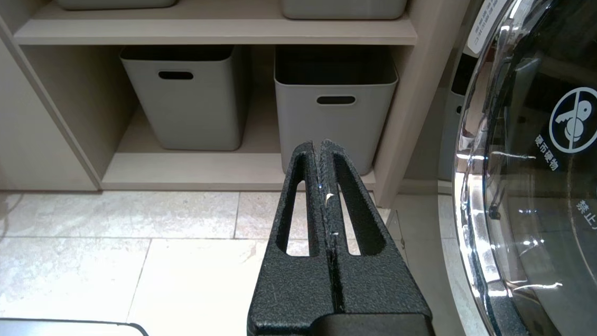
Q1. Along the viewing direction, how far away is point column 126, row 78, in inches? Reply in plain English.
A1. The z-distance from the camera to point column 126, row 78 is 39 inches.

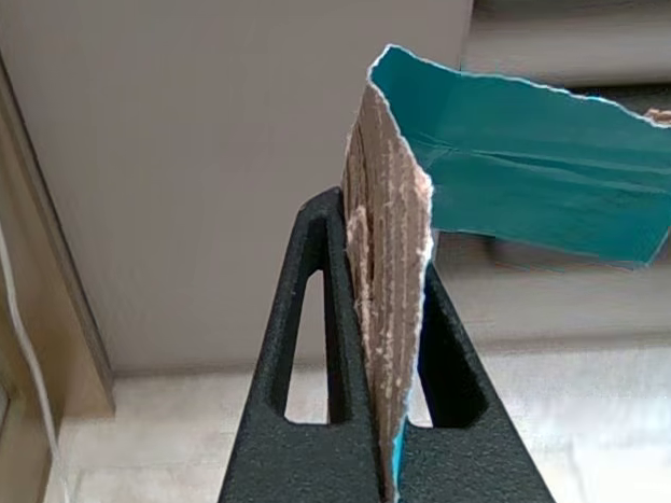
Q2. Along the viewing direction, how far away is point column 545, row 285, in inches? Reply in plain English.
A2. The z-distance from the camera to point column 545, row 285 is 41 inches.

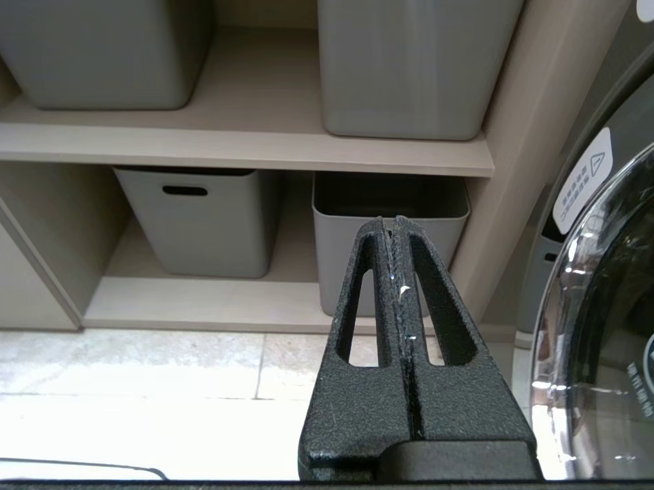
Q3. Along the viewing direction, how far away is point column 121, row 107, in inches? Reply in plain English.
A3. The z-distance from the camera to point column 121, row 107 is 27 inches.

